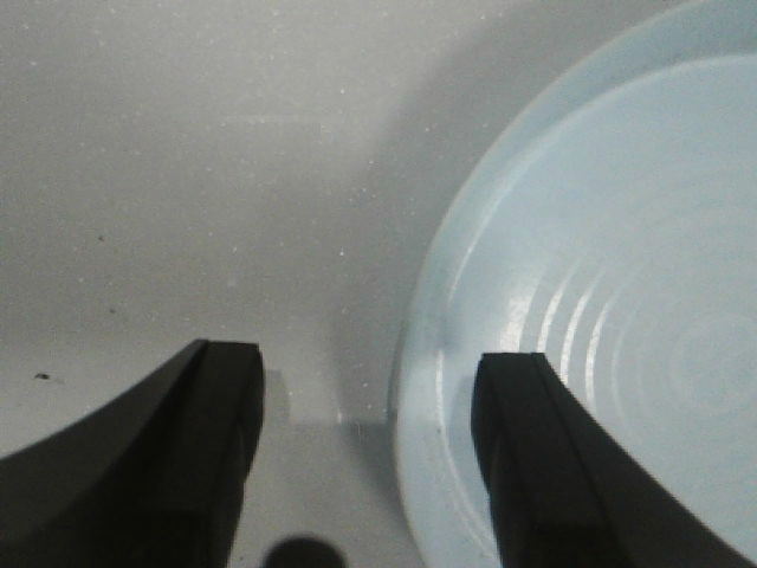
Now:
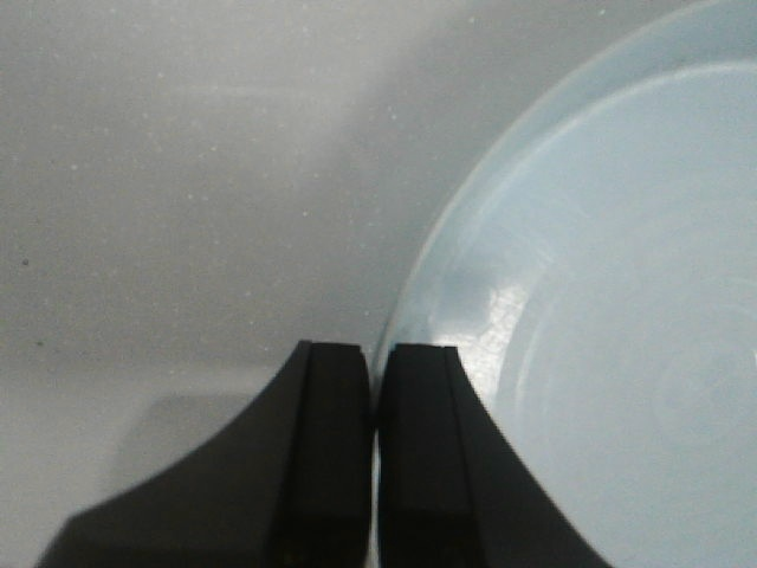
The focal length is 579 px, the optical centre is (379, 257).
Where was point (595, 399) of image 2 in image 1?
[618, 358]
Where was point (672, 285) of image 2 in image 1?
[688, 247]
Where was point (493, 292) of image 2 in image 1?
[517, 257]
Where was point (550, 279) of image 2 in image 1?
[570, 244]
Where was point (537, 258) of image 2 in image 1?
[557, 224]
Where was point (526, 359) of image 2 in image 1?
[550, 320]
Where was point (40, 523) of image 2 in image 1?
hidden
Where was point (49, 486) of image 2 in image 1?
hidden
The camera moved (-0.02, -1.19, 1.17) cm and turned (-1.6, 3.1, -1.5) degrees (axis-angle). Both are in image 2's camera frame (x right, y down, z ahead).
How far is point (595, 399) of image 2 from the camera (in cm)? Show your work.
Match in image 1: (618, 358)
Lens distortion: small
Without the rotation = (618, 358) rotated by (1.6, -3.1, 1.5) degrees = (579, 345)
Parallax in y = 345 - 399 = -54 px
Pixels from centre = 345 - 257 = 88 px
Depth = (focal length * move down - pixels from centre * move ahead) / parallax = (579 * (-1.19) - 88 * 1.17) / (-54) = (-689.01 - 102.96) / (-54) = -791.97 / (-54) = 14.7 cm
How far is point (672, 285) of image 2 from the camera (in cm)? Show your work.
Match in image 1: (688, 247)
Lens distortion: small
Without the rotation = (688, 247) rotated by (1.6, -3.1, 1.5) degrees = (649, 239)
Parallax in y = 239 - 285 = -46 px
Pixels from centre = 239 - 257 = -18 px
Depth = (focal length * move down - pixels from centre * move ahead) / parallax = (579 * (-1.19) - (-18) * 1.17) / (-46) = (-689.01 - (-21.06)) / (-46) = -667.95 / (-46) = 14.5 cm
